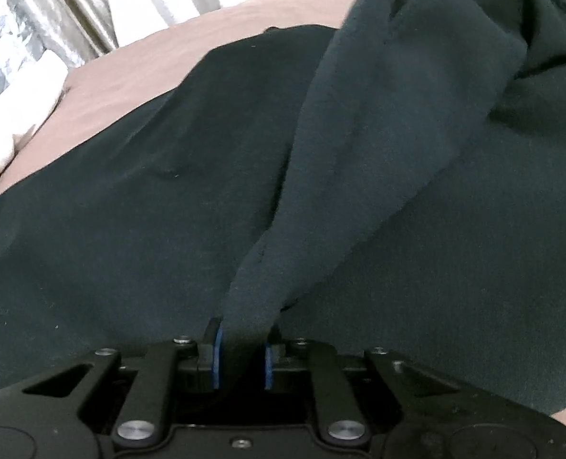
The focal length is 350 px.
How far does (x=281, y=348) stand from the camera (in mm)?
101

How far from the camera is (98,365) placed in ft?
0.24

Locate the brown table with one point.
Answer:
(131, 55)

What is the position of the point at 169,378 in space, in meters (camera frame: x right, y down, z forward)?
(-0.025, 0.034, 0.073)

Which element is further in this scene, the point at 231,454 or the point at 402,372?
the point at 402,372

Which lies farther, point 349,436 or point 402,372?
point 402,372

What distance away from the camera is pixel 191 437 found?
53 millimetres

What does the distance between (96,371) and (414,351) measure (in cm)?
11.0

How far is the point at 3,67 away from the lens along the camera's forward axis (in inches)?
34.23

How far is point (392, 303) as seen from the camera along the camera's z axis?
139mm

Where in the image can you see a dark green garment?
[102,227]

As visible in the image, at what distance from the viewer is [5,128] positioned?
0.43m

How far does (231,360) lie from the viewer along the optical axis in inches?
4.31

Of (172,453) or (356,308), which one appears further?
(356,308)

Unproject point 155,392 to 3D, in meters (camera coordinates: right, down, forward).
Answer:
(-0.026, 0.034, 0.066)

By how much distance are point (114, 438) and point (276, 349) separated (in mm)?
58

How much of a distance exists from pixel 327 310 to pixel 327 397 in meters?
0.07

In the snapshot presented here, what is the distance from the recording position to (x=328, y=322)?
0.14 m

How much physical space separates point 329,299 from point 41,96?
24.06 inches
